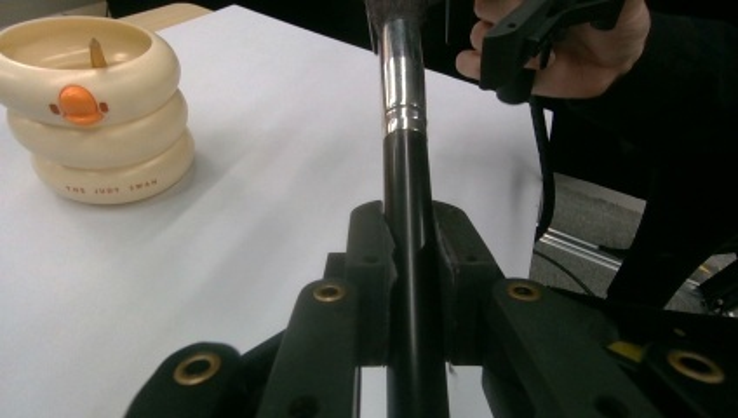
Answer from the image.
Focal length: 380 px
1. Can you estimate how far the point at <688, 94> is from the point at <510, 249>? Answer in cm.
17.0
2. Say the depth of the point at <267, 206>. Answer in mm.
295
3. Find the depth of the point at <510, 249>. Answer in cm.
30.5
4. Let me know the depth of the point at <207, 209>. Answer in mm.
283
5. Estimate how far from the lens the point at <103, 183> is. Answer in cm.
25.0
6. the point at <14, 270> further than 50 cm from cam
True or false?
false
